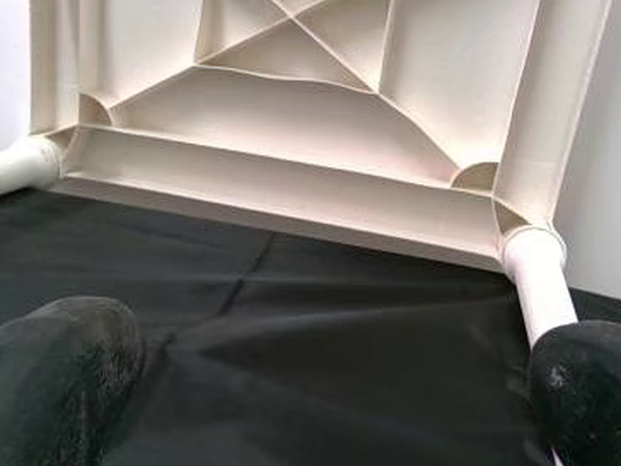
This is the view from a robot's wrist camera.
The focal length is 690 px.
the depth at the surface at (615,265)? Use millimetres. 619
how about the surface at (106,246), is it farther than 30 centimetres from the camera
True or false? true
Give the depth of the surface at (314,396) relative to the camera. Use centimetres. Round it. 33
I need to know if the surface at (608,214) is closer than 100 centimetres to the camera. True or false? true
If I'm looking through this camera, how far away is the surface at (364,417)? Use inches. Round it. 13
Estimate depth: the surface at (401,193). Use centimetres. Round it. 57
